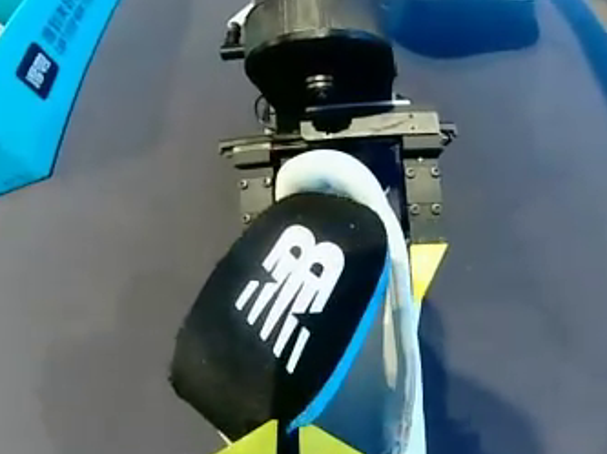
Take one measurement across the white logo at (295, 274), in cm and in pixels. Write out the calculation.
Physical size ≈ 3.6 cm
Opposite edges: (262, 340), (314, 237)
Apparent size = √((314 - 262)² + (340 - 237)²) = 115 px
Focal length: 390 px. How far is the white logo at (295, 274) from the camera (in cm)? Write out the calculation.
Distance = focal length · physical size / apparent size = 390 · 3.6 / 115 = 12.2 cm
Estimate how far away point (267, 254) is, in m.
0.125
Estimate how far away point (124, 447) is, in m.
0.260
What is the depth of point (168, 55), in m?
0.363
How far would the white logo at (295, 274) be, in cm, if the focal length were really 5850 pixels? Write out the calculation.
Distance = focal length · physical size / apparent size = 5850 · 3.6 / 115 = 183.1 cm
